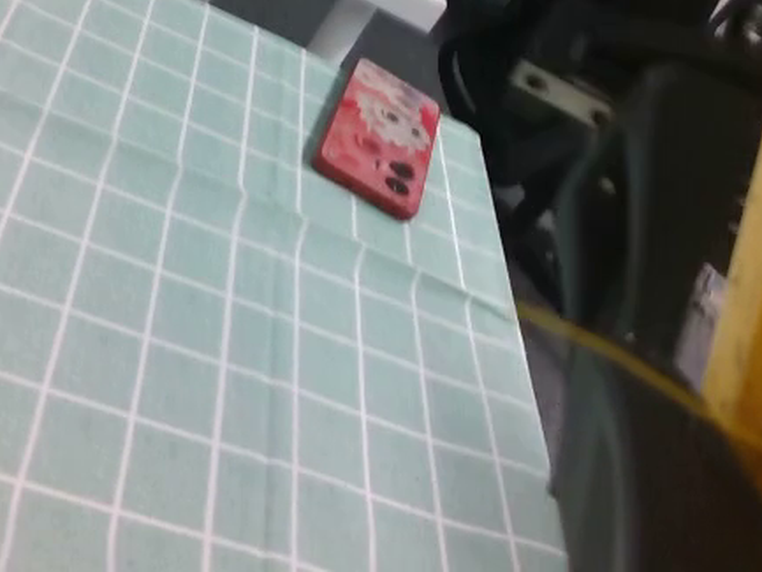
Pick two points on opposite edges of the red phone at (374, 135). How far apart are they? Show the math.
Actual span ≈ 7.8 cm
Edge pixels: (330, 114), (430, 162)
Span in pixels = sqrt((430 - 330)^2 + (162 - 114)^2) = 111 px
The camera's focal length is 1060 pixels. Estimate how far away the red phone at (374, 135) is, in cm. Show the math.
Depth = focal length * actual span / span in pixels = 1060 * 7.8 / 111 = 74.5 cm
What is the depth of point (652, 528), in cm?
7.7
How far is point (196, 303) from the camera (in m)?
0.524
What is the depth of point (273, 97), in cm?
70.9
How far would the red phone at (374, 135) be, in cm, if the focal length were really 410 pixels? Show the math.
Depth = focal length * actual span / span in pixels = 410 * 7.8 / 111 = 28.8 cm
